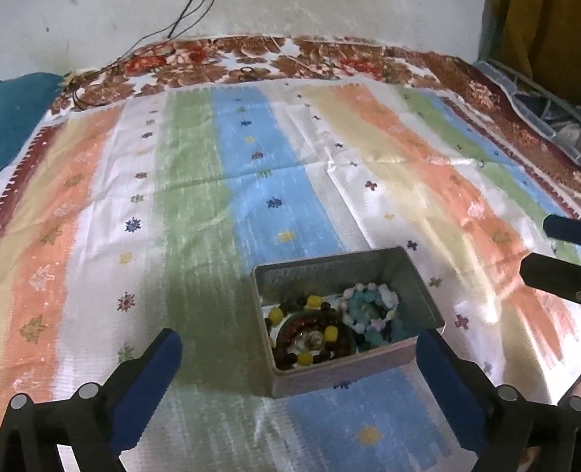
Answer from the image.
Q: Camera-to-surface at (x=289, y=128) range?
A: roughly 51.7 cm
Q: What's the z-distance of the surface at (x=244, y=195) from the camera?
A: roughly 38.5 cm
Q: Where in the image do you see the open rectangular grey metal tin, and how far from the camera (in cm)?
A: (x=343, y=318), 26.2 cm
